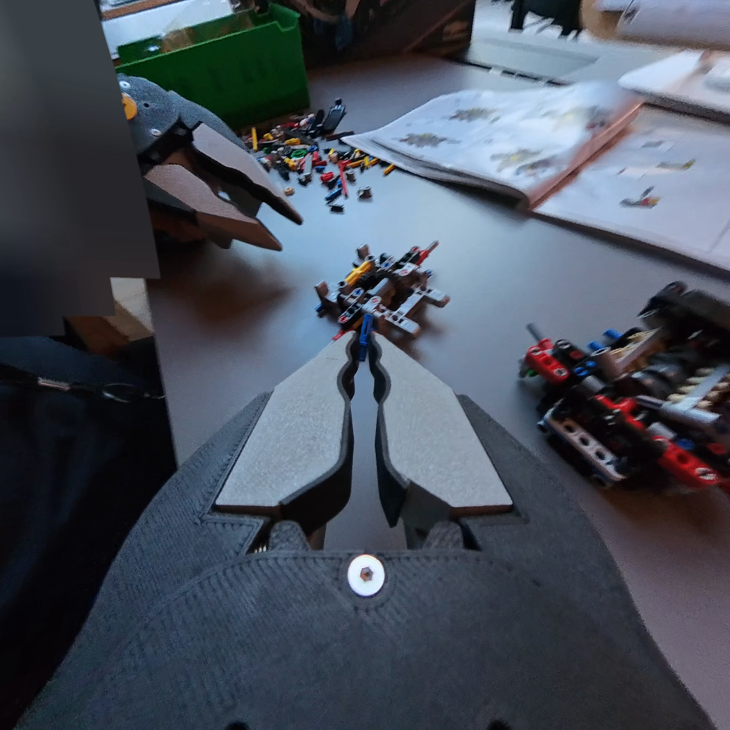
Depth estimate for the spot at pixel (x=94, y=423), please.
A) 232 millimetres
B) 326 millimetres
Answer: A
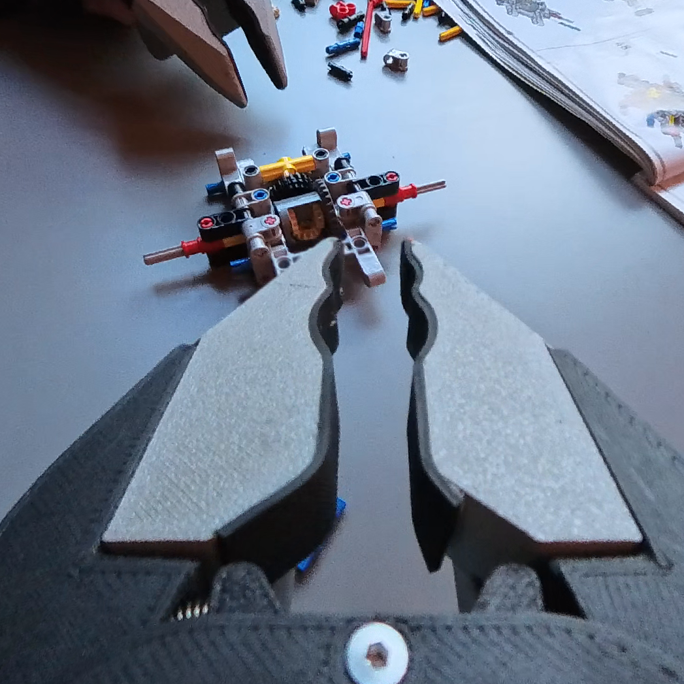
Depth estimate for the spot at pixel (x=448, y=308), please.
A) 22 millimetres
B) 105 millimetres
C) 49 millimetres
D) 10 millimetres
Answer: B
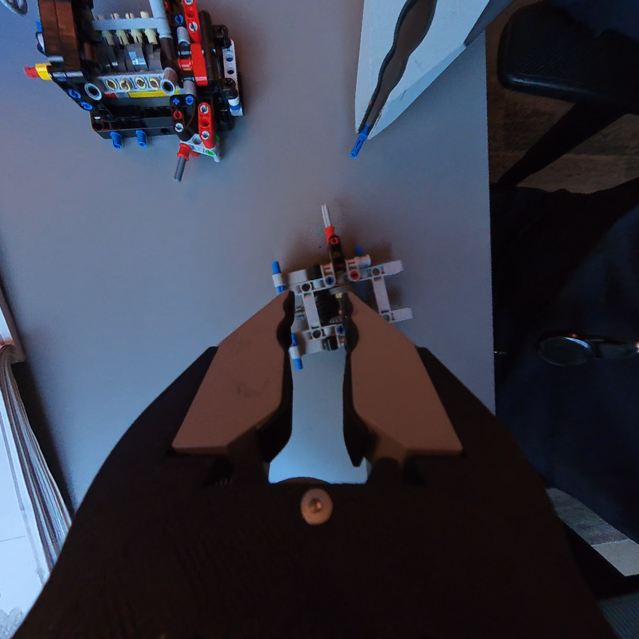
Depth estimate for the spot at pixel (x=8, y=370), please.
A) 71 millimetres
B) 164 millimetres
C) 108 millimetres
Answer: B
